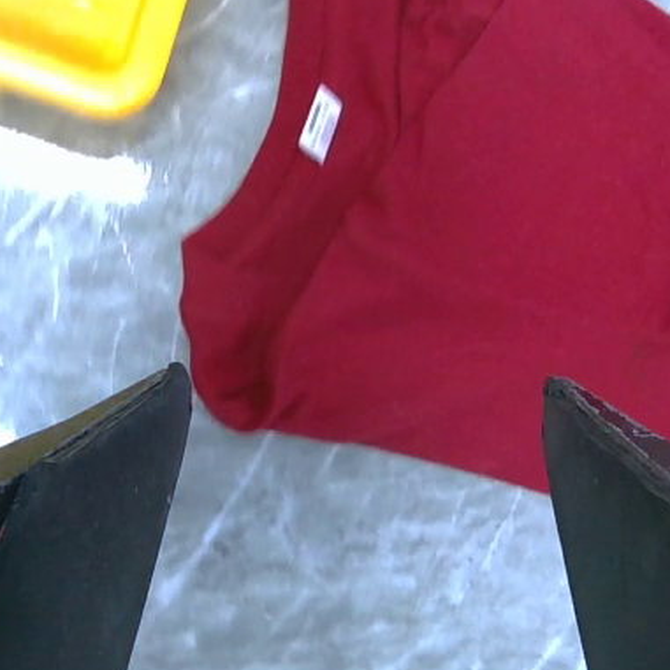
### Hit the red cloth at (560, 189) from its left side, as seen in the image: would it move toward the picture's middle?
No

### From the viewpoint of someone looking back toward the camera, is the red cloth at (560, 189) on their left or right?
Left

